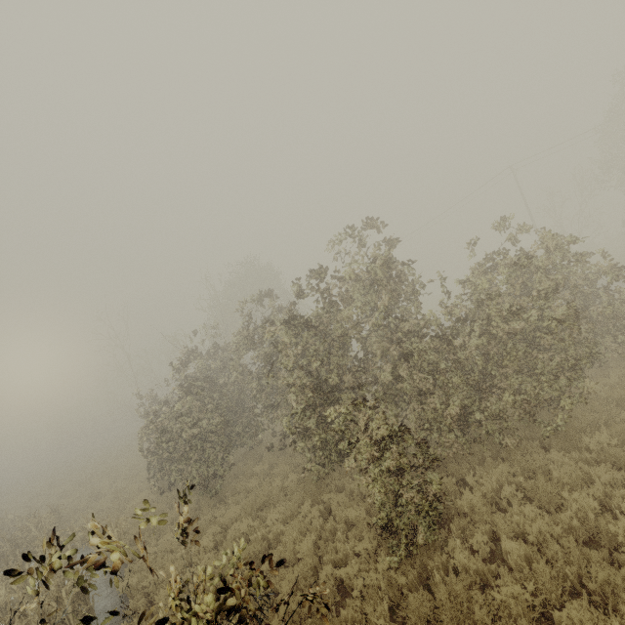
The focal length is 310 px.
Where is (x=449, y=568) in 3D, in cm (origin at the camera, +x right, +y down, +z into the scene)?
(245, 457, 557)

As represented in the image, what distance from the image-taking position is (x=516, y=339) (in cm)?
804

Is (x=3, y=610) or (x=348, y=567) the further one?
(x=3, y=610)

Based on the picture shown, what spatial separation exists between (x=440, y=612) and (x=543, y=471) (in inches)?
158

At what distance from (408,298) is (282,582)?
808 centimetres

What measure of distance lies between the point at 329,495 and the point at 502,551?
4.58m

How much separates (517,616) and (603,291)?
950cm

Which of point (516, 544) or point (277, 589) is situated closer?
point (516, 544)

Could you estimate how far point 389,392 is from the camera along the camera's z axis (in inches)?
368

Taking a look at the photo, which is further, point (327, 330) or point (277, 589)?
point (327, 330)

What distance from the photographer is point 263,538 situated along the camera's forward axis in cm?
877

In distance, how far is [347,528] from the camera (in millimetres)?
7992

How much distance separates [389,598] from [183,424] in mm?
8861

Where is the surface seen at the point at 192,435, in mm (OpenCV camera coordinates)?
(-4546, 4657, 11875)

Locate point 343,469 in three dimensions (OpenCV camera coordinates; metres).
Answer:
(1.02, 5.19, 10.35)

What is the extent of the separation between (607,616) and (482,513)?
2427 millimetres

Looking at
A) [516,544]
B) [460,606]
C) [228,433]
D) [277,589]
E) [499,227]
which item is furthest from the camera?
[228,433]

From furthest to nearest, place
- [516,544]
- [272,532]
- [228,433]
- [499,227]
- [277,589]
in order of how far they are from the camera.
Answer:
[228,433], [499,227], [272,532], [277,589], [516,544]

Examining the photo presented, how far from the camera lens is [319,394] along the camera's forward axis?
27.3 ft

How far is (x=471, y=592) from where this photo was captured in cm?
493

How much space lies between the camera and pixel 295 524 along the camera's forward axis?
836 cm

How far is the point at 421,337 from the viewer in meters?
8.91
